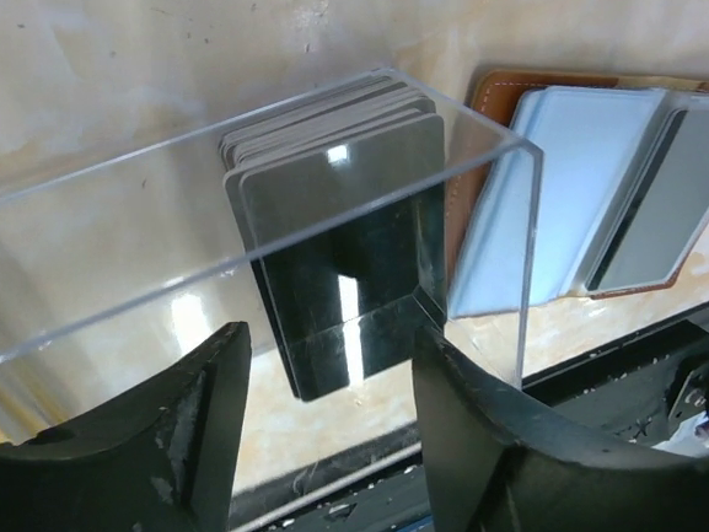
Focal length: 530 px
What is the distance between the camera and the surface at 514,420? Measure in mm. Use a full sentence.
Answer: The camera is separated from the surface at 514,420 by 82 mm.
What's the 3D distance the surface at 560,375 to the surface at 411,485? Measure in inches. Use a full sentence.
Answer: The direct distance between the surface at 560,375 and the surface at 411,485 works out to 4.4 in.
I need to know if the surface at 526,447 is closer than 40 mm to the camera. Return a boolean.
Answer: false
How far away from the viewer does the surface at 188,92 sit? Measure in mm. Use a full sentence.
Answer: The camera sees the surface at 188,92 at a depth of 136 mm.
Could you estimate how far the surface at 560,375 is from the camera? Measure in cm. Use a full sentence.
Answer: The surface at 560,375 appears at a camera distance of 32.2 cm.
